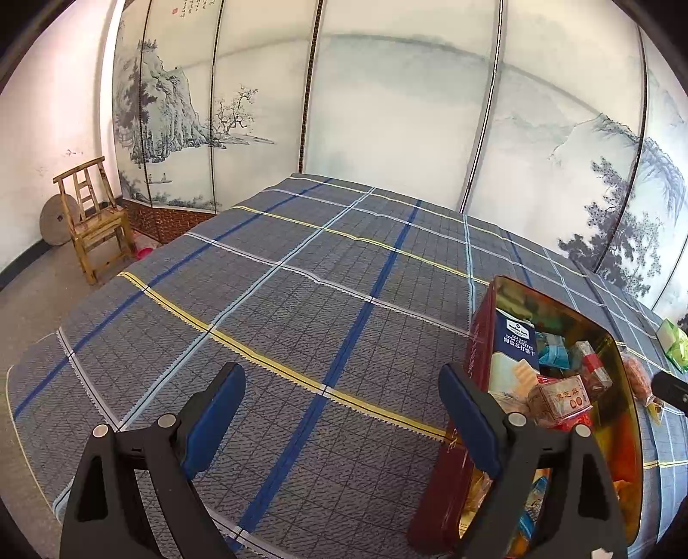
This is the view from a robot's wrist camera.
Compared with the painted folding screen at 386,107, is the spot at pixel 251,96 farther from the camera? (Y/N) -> Y.
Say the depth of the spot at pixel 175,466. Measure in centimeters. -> 4.8 cm.
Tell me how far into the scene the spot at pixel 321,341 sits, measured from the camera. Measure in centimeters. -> 20.2 cm.
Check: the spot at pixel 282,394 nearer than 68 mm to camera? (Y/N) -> N.
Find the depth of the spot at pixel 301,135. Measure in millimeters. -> 696 mm.
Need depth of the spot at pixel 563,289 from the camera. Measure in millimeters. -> 334 mm.
